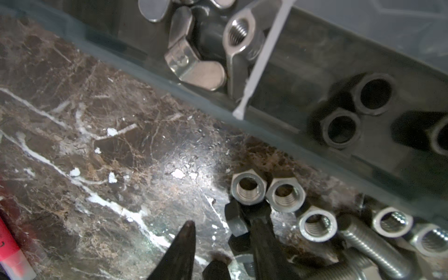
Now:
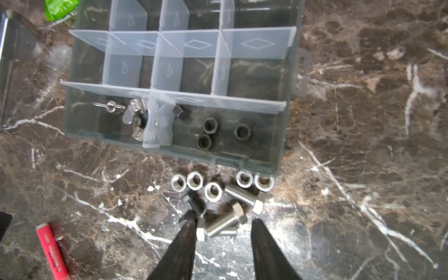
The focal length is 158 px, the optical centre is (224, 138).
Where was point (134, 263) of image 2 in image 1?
[132, 266]
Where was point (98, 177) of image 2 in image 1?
[69, 122]
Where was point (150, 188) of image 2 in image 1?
[177, 173]
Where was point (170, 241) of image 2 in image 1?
[201, 260]
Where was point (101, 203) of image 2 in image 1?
[76, 168]
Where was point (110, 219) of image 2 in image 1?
[92, 198]
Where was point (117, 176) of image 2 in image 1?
[111, 131]
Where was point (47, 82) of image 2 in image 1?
out of view
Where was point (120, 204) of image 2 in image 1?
[112, 180]
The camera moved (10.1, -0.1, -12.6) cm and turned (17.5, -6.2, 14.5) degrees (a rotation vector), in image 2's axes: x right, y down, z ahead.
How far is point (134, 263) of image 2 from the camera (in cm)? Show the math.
In image 1: (132, 266)
Lens distortion: small, but non-square pixels can throw off triangulation
Depth by eye ~ 24.5 cm
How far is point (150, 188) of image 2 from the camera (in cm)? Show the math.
In image 1: (177, 173)
Lens distortion: small
Corrected for the turn = (177, 173) rotated by (-17.5, 6.2, -14.5) degrees = (208, 237)
Disparity in x = 208 - 150 = 58 px
Pixels from centre = 208 - 224 = -16 px
Depth = (focal length * move right - pixels from centre * move ahead) / disparity = (158 * 10.1 - (-16) * (-12.6)) / 58 = (1595.8 - 201.6) / 58 = 1394.2 / 58 = 24.0 cm
